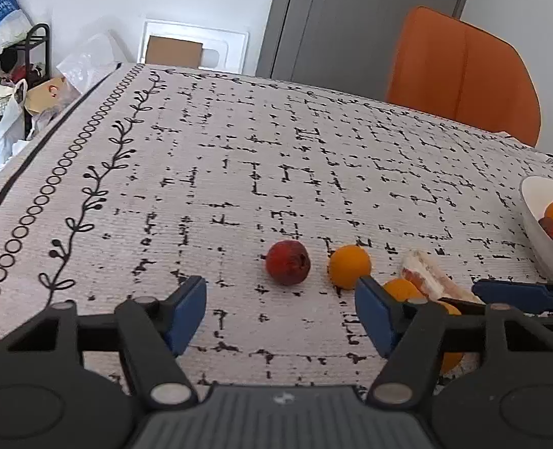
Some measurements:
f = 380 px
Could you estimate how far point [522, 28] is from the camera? approx. 42.5 inches
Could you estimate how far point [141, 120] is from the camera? approx. 12.2 inches
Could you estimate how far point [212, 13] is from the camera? approx. 55.7 inches
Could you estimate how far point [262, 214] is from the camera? approx. 9.4 inches
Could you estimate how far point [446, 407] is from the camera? approx. 2.1 inches
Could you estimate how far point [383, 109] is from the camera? approx. 18.5 inches
